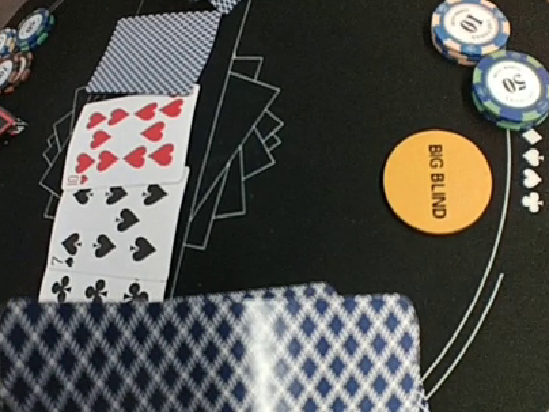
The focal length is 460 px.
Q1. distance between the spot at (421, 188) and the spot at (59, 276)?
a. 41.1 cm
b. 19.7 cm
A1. b

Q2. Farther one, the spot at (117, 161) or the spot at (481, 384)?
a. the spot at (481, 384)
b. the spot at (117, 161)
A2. b

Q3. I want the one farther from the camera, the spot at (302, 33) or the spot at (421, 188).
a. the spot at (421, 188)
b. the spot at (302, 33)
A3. b

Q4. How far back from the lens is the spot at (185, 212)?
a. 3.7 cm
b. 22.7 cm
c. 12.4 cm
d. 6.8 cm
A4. b

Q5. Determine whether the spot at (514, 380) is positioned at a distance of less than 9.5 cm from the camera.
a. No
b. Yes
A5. a

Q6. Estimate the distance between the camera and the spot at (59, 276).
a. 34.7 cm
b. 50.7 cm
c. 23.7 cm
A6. c

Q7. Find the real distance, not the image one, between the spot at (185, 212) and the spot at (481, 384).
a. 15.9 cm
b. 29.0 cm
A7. a

